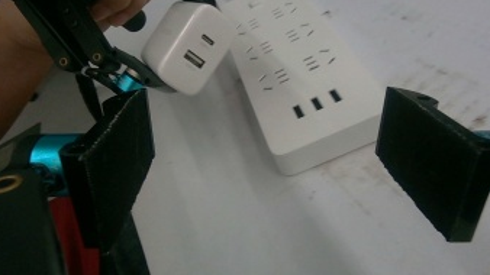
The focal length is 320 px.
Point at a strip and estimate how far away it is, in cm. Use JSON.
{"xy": [303, 60], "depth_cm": 25.5}
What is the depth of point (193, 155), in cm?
27.2
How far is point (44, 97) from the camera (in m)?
2.004
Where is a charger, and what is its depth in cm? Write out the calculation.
Location: (187, 48)
Opposite edges: (163, 81), (213, 6)
Size in the image = √((213 − 163)² + (81 − 6)²) = 90 px
Real size ≈ 4.7 cm
Depth = focal length × real size ÷ size in the image = 320 × 4.7 ÷ 90 = 16.7 cm
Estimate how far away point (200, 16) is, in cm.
16.3
